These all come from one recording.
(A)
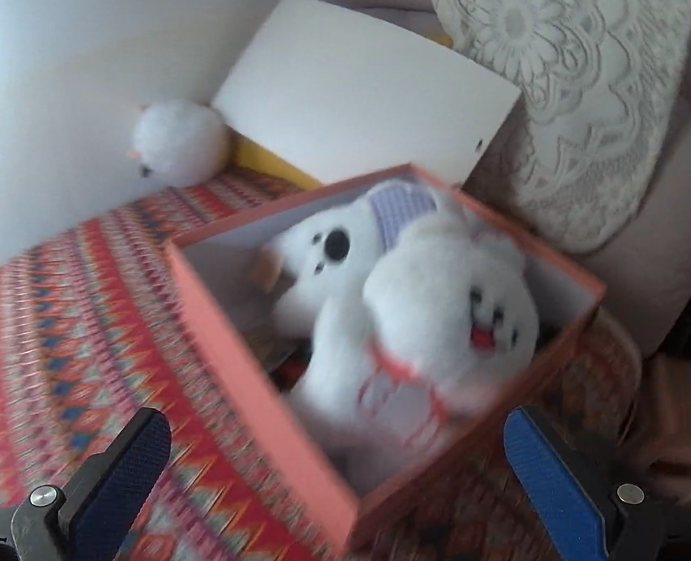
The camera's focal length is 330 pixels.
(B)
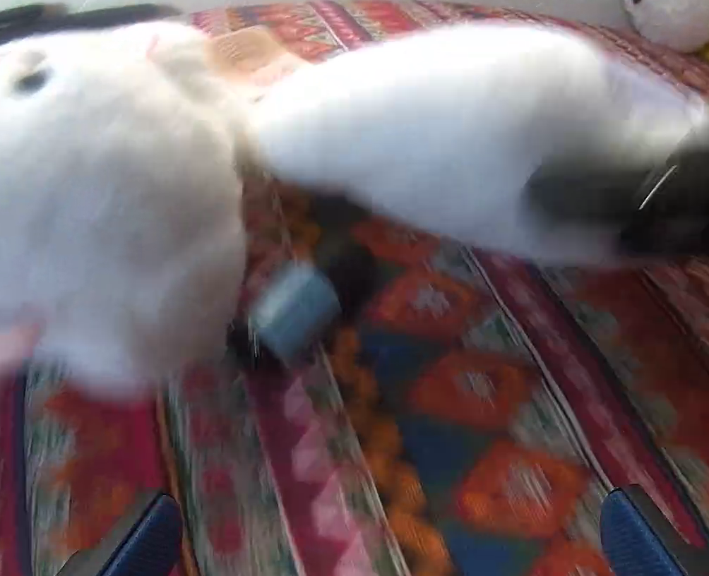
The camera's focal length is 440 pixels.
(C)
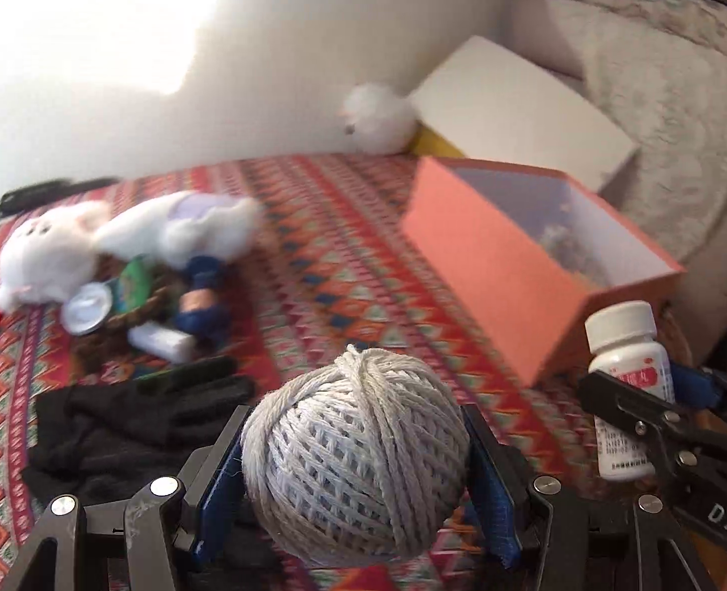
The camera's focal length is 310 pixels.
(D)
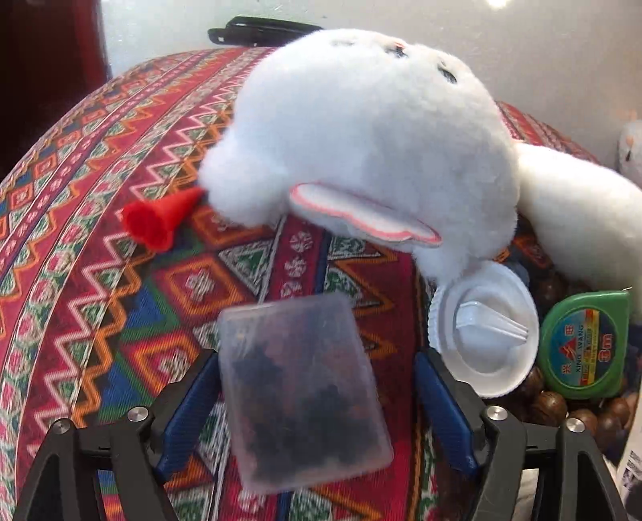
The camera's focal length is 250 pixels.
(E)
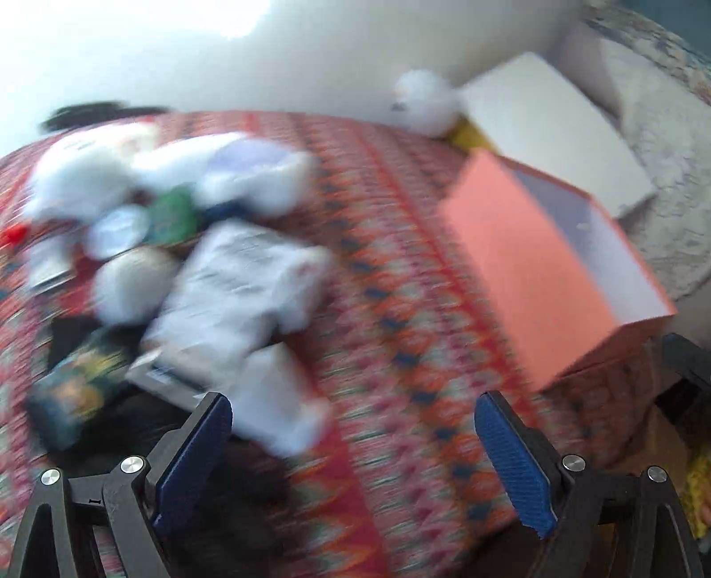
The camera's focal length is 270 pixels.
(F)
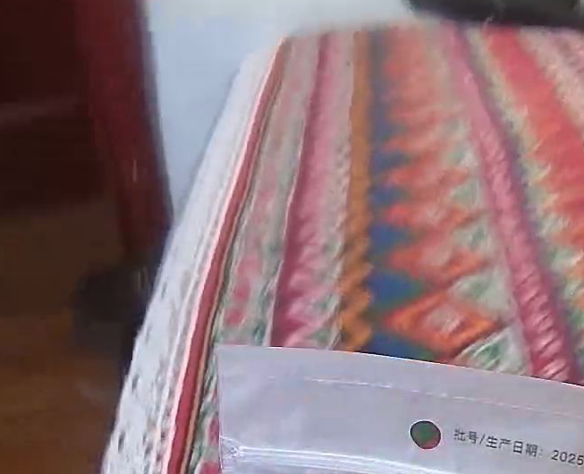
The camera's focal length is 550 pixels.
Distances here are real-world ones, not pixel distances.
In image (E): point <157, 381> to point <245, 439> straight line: 7.8 centimetres
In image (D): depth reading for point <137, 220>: 13.8 centimetres
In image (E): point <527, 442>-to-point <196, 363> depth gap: 10.3 centimetres
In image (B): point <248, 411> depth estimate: 18.1 centimetres
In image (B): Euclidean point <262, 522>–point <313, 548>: 2.2 centimetres
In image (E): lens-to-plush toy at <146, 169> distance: 21.3 centimetres
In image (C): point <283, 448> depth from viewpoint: 7.7 centimetres
